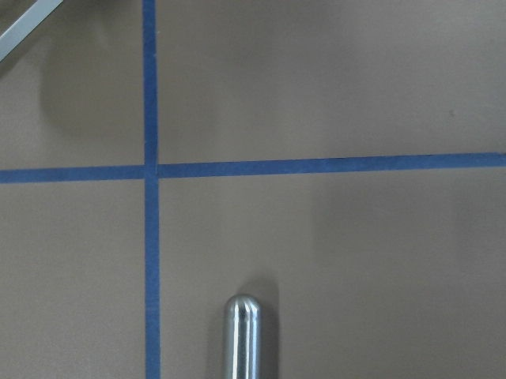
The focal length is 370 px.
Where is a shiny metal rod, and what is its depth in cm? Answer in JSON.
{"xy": [243, 315], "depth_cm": 22.3}
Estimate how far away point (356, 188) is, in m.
0.244
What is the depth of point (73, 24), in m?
0.265
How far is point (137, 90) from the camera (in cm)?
25.8
